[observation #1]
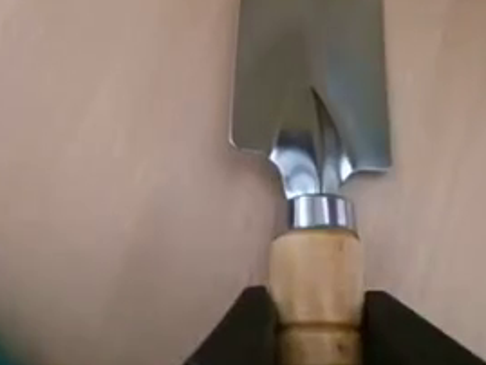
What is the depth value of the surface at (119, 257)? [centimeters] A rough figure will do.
11 cm

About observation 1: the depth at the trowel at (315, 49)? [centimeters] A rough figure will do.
12 cm

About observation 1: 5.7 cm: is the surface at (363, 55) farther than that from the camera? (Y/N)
Y

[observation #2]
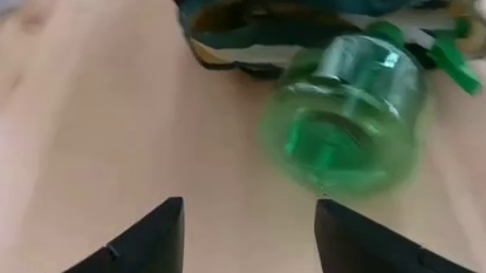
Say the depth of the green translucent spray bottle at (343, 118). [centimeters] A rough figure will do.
19 cm

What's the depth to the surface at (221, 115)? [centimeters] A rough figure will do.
28 cm

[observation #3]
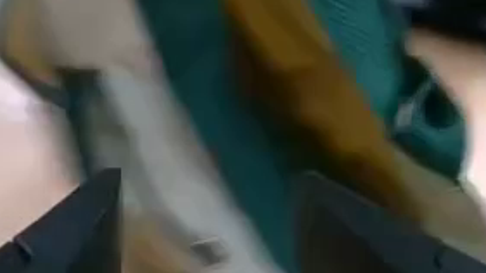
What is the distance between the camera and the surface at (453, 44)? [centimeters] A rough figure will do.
48 cm

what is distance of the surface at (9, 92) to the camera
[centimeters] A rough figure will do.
35 cm

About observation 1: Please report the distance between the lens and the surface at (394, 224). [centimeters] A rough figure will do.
11 cm

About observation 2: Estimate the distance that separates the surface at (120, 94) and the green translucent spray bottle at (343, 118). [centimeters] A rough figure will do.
19 cm

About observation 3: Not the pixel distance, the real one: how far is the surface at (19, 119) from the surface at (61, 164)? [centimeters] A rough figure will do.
5 cm

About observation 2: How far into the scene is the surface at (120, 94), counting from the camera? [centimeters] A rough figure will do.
30 cm

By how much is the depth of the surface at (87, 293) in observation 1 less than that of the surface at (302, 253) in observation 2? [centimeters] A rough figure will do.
11 cm

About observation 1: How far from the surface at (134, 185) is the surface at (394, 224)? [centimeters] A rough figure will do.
5 cm

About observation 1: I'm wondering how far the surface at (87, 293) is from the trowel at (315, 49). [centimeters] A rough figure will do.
6 cm

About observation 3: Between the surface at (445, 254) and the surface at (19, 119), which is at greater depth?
the surface at (19, 119)

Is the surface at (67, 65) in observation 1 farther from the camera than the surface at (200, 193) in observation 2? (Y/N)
N

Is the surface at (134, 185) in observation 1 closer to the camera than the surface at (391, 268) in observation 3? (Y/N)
N

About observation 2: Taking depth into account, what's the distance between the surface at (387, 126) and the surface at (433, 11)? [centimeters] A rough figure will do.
10 cm

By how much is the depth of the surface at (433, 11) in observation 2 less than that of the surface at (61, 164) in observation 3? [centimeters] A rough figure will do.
6 cm

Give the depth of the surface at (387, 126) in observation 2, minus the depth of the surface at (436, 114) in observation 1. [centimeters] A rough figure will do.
7 cm

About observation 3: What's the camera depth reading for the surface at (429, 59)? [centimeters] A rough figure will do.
45 cm

